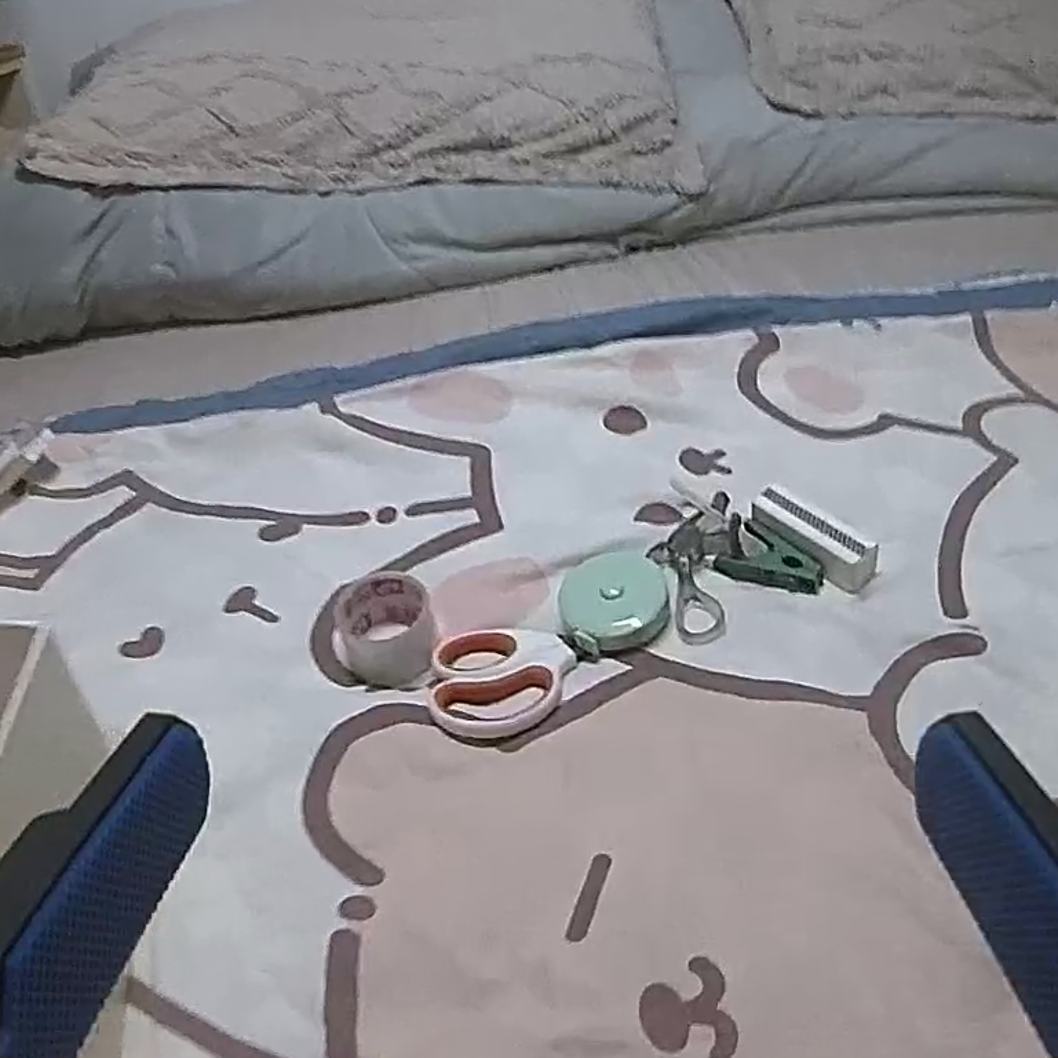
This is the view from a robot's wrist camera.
Suppose someone mistakenly exchanged the positions of the mint round tape measure and the white block at (814,539). Would the mint round tape measure end up on the left or right of the white block at (814,539) from this camera's view? right
Sweeping across the picture rightward, which of the white block at (814,539) or the mint round tape measure gets touched last? the white block
To shove the white box at (40,708) toward the middle of the image, which side of it do you press on, left or right? left
